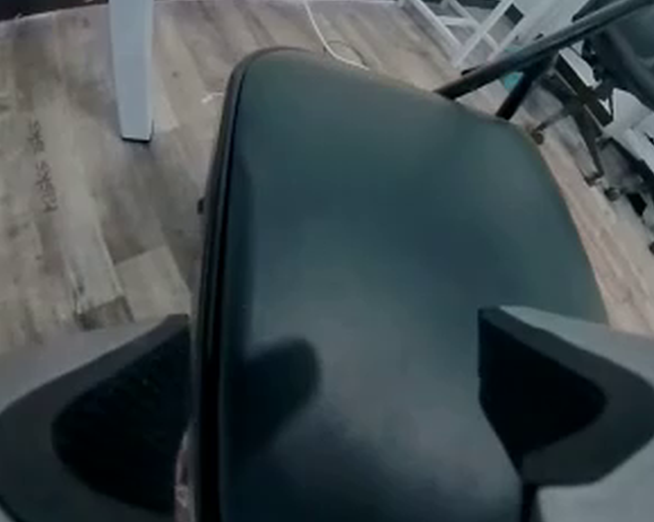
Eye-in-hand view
I need the depth offset of the spot at (349, 77) relative to the seat at (365, 303), please.

60mm

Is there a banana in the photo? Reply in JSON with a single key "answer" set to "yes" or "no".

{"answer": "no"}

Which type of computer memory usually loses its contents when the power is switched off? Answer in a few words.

RAM (random-access memory)

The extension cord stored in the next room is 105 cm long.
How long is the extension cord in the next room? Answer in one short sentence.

The extension cord is 105 cm long.

Looking at this photo, what's the depth of the spot at (290, 186)?

199mm

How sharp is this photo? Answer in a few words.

Soft and somewhat blurry

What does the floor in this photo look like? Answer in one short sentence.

The floor has a greyish-brown wood-plank look.

